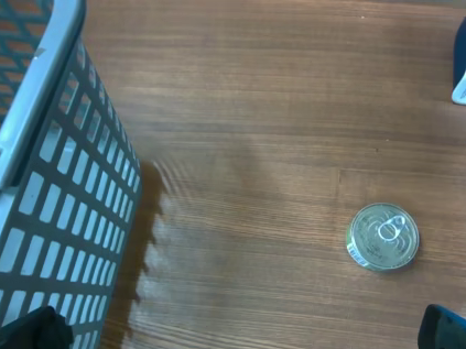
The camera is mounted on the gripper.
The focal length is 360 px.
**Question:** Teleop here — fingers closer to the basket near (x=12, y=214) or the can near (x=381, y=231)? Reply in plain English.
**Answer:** It would be the basket.

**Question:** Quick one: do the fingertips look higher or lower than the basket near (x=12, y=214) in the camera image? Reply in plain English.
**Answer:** The fingertips are lower in the camera image.

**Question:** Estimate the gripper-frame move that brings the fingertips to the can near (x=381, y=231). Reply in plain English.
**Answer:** The gripper should go 0.158 m right, 0.138 m down and 0.275 m forward.

